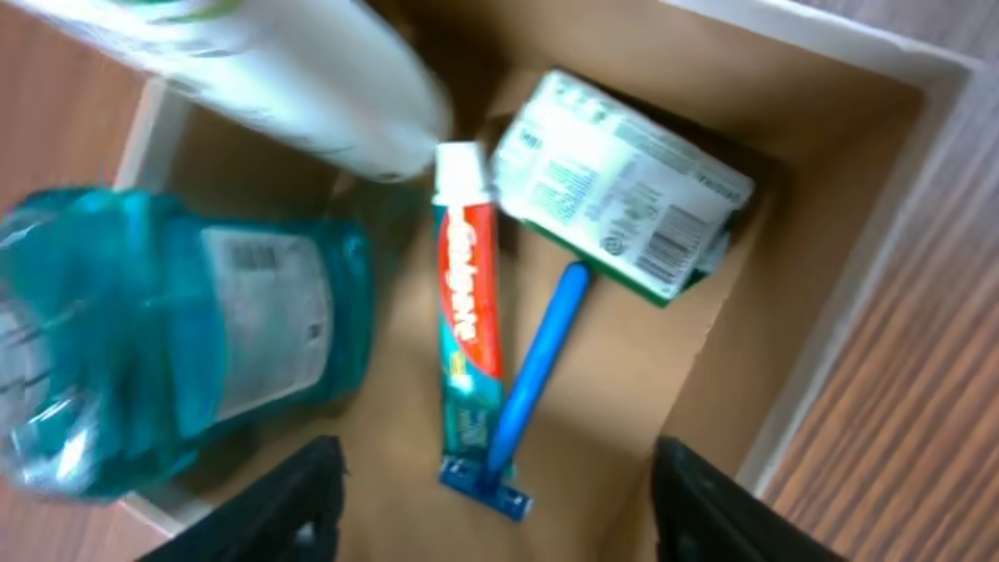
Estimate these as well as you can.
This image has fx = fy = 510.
In the wrist cam, what up/down offset separates the end effector's pointing axis from the white tube located at column 267, row 78 (mm)? Just the number. Positive means up. Answer: +64
Right or left: which way to slide the gripper toward the blue razor located at column 533, row 375? Answer: right
sideways move needed to align with the teal mouthwash bottle located at column 156, row 359 (mm)? Just the number. Count right as positive. Answer: -83
Give the horizontal offset in the image from the fingertips to the white-green packet located at column 626, row 186. Report lengths in mm. Just the number. Use signs: + is right. Answer: +47
Under 57mm from my fingertips to the red-and-teal toothpaste tube located at column 467, row 313? Answer: no
Q: lateral offset of the white tube located at column 267, row 78 from the end effector's fingertips. Report lengths in mm. Just the number. Count right as positive. Answer: -46
Along the tool's pointing axis, how far past the tip is the blue razor located at column 533, row 375 (mm)? Just the number. Answer: 104
